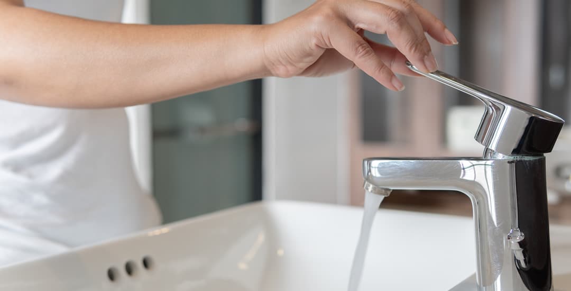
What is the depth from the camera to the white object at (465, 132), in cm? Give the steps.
Edge pixels: (465, 106), (465, 154)
True span parallel to the image plane ~ 17.4 cm
Apparent span = 154 - 106 = 48 px
Focal length ~ 580 px
Depth = focal length * true span / apparent span = 580 * 17.4 / 48 = 210.2 cm
